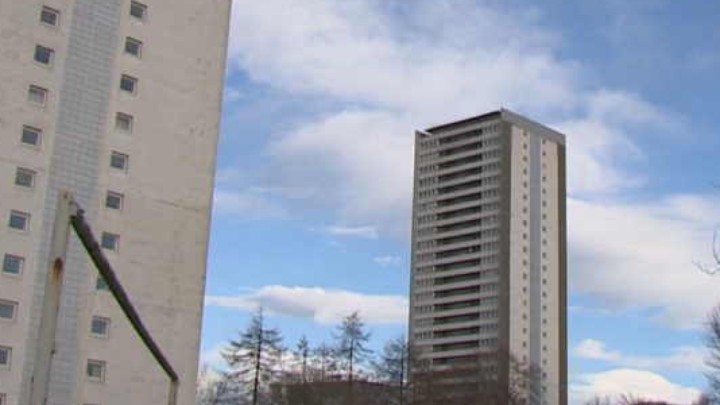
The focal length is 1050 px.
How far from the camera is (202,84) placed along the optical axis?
228ft

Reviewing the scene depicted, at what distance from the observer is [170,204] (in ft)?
220

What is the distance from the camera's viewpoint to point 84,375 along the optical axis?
6114 cm

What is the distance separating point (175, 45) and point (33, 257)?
16.1m

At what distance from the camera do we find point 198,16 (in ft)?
229

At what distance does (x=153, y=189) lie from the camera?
6612 centimetres

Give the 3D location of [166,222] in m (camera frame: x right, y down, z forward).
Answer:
(-11.76, 1.06, 66.55)

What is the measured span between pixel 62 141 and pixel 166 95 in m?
7.51

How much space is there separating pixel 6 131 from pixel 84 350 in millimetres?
13020

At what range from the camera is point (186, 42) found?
2715 inches

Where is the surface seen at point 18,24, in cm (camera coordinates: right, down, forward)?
(-1974, -1042, 6257)

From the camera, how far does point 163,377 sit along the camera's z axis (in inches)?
2556

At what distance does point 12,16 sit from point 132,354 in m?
20.7

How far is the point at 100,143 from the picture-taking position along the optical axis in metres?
64.1

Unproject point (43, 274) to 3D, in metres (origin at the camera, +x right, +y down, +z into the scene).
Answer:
(-17.84, 3.93, 62.56)

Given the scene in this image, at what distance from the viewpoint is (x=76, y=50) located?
64.1 metres

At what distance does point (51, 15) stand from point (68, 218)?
183ft
